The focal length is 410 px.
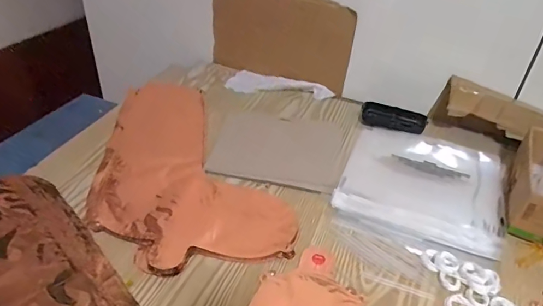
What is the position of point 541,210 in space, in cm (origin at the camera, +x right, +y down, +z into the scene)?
(32.7, 7.0, 50.1)

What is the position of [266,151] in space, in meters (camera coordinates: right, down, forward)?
(-0.007, -0.003, 0.663)

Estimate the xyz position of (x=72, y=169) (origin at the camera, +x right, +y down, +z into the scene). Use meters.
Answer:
(-0.285, 0.023, 0.593)

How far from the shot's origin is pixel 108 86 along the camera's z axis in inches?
46.33

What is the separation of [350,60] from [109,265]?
54.8 cm

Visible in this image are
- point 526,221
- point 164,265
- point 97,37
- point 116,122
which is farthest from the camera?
point 97,37

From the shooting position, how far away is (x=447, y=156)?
2.167 feet

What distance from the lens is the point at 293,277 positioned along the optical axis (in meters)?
0.464

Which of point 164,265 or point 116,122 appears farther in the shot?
point 116,122

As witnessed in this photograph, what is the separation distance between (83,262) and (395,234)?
374 millimetres

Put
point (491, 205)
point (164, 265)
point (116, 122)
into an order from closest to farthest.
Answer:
1. point (164, 265)
2. point (491, 205)
3. point (116, 122)

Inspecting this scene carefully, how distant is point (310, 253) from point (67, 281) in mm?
270

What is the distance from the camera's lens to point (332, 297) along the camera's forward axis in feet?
1.452

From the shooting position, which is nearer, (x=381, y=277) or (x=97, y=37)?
(x=381, y=277)

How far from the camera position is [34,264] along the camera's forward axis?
0.457 m

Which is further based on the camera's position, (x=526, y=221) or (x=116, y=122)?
(x=116, y=122)

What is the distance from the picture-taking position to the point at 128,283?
0.447 m

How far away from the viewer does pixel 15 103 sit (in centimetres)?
101.0

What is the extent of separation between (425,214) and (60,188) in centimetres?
49.3

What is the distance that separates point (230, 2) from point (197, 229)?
50.5 cm

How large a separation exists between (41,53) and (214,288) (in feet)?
2.815

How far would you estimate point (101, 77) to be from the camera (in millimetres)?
1152

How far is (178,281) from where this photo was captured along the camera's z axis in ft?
1.485
